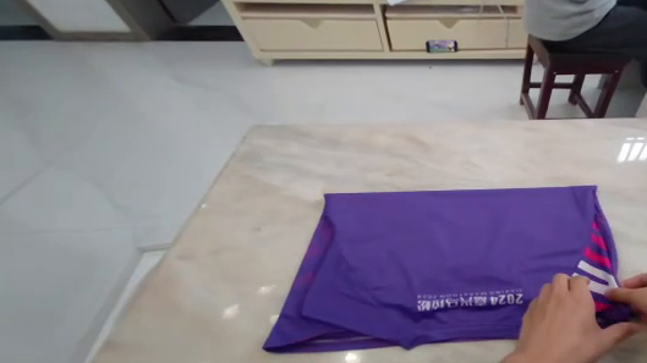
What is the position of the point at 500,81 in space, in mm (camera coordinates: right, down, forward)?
(798, -651, 1685)

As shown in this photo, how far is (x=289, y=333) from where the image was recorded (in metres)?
0.525

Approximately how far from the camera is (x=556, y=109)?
1553 mm

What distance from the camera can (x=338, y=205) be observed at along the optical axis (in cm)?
67.5

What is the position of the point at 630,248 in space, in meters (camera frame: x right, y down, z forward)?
(0.443, 0.139, 0.457)

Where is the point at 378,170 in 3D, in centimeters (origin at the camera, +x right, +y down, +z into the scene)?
(9.8, -2.9, 74.3)

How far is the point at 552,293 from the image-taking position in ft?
1.181

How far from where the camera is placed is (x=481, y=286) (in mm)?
479

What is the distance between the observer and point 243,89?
7.218 ft

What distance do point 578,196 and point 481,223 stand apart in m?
0.181

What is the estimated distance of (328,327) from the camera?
51.5 centimetres

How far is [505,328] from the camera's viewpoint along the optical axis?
433 millimetres

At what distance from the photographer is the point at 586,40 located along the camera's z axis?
95.7cm
